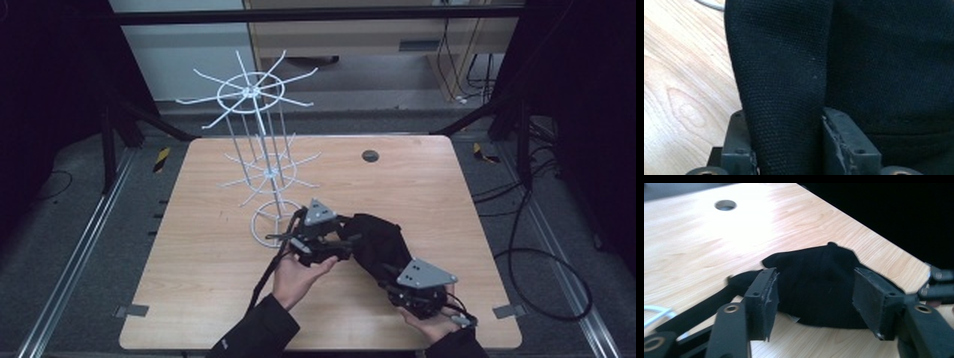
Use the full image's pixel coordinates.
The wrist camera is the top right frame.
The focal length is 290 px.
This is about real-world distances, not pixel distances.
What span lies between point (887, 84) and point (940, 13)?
4.7 cm

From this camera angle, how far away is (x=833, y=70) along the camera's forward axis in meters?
0.14

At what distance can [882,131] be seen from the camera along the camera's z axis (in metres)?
0.14

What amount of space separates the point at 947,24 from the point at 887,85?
0.04 metres

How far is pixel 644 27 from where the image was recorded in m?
0.25

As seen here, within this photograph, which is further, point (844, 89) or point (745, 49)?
point (844, 89)

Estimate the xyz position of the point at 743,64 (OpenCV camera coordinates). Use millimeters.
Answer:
(-17, -7, 88)

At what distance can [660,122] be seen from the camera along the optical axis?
0.602ft

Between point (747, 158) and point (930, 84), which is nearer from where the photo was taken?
point (747, 158)

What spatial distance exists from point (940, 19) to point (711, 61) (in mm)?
165

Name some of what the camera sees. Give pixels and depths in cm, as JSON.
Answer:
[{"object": "cap", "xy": [892, 59], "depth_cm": 15.7}]

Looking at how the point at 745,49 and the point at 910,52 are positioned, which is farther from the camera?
the point at 910,52

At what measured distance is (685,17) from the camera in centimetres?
27.4

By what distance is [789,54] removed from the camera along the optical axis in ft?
0.31

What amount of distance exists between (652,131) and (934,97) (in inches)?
6.48

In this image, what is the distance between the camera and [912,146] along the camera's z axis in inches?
5.88

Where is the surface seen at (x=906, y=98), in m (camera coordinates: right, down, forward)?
(0.051, 0.006, 0.147)

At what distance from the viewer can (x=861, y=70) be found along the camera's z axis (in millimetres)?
146
